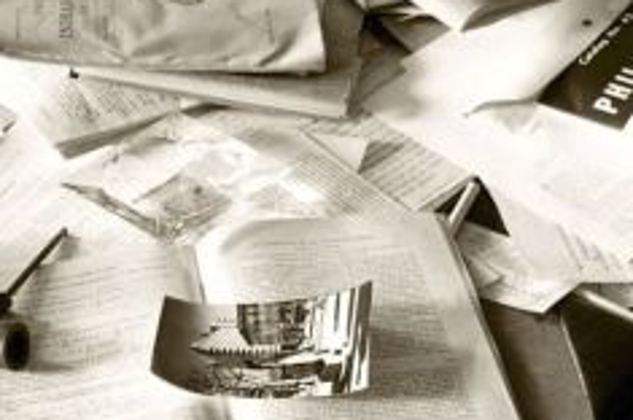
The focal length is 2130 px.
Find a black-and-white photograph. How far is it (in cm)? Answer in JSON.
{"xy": [268, 345], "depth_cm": 134.6}
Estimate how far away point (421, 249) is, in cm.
143.8
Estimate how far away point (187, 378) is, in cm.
133.4
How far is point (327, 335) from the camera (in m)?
1.346
